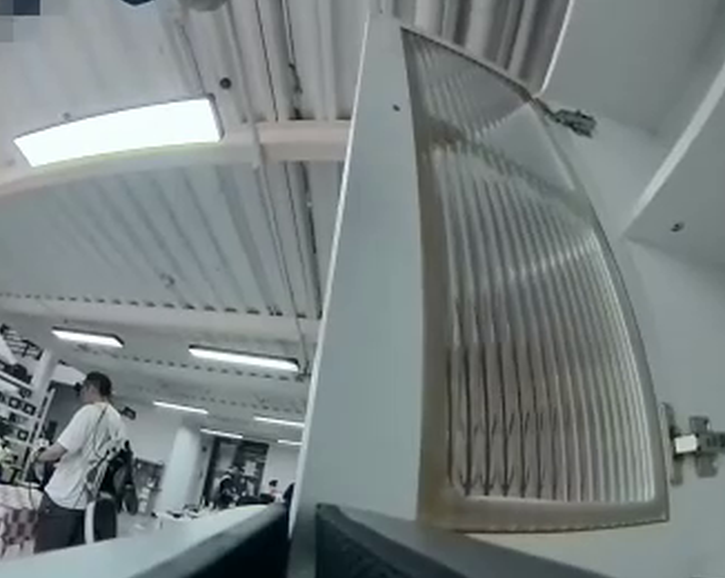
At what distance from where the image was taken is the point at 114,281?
290.8cm

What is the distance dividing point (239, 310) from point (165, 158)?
1975 millimetres

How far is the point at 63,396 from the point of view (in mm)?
3586

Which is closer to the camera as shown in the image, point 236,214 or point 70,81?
point 70,81

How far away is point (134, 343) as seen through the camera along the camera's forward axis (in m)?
3.566

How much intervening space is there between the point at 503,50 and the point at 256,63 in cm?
105.8

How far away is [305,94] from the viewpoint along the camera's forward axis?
1.559 m

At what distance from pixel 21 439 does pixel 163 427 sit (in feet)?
7.922

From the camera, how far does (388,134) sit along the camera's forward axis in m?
0.189

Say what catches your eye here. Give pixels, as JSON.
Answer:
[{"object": "door hinge", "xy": [690, 436]}]

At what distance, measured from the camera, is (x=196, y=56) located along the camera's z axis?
1337 mm

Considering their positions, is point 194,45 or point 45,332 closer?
point 194,45

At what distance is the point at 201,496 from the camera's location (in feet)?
12.319

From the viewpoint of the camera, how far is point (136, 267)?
2720mm

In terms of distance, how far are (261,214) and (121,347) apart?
10.158 ft

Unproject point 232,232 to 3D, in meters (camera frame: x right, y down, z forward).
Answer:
(-0.945, -0.438, 2.360)

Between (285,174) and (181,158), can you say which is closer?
(181,158)

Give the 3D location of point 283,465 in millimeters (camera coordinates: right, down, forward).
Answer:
(-1059, 2487, 4215)
